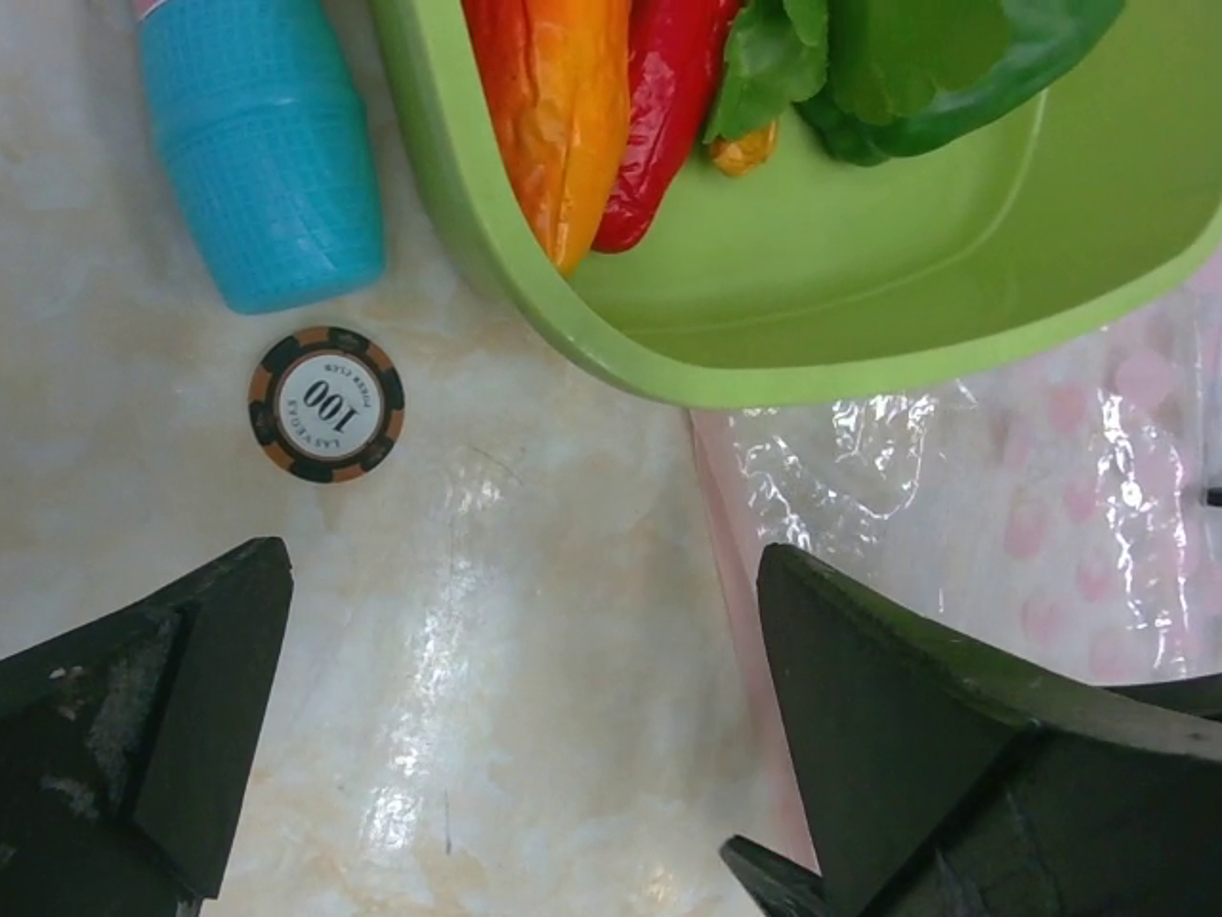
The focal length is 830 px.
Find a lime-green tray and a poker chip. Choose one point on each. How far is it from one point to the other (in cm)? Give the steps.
Lime-green tray: at (827, 281), depth ≈ 27.7 cm
Poker chip: at (327, 386), depth ≈ 21.0 cm
Offset across the image ≈ 15.8 cm
Depth offset = 27.7 − 21.0 = 6.7 cm
Straight-line distance = √(offset across the image² + depth offset²) = √(15.8² + 6.7²) = 17.2 cm
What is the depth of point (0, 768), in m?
0.069
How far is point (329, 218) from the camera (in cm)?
16.7
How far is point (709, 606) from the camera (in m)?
0.273
